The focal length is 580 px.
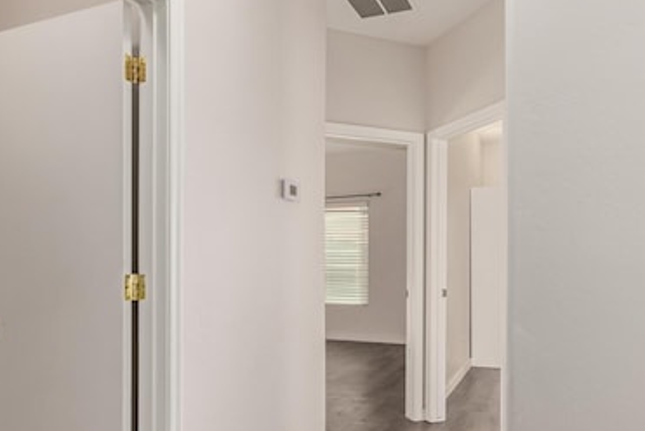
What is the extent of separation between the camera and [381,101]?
4.34m

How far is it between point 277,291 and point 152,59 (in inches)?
48.4

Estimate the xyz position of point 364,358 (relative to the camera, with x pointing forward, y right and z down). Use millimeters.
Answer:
(6986, 524, 1783)

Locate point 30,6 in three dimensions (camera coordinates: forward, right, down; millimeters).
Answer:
(2611, -1230, -877)

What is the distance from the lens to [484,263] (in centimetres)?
674

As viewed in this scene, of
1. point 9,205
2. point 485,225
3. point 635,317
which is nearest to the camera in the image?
point 635,317

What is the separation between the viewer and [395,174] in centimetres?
846

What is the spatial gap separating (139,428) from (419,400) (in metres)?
2.73

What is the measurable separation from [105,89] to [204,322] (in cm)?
91

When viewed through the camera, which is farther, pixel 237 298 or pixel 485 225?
pixel 485 225

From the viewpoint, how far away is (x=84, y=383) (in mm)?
2077

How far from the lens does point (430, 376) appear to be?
4258 millimetres

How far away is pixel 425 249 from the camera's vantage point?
14.2ft

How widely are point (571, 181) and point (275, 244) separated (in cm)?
145

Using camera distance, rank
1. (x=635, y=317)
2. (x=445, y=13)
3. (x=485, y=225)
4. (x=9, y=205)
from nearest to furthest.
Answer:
(x=635, y=317)
(x=9, y=205)
(x=445, y=13)
(x=485, y=225)

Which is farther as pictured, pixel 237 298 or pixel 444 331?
pixel 444 331

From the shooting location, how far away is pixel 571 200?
6.18 ft

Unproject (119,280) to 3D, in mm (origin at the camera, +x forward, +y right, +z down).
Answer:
(2051, -709, 233)

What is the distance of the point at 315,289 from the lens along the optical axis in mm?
3327

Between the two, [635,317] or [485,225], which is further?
[485,225]

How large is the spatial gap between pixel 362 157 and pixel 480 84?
15.8 ft

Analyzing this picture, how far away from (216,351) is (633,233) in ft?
5.18

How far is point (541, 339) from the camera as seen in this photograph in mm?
1875
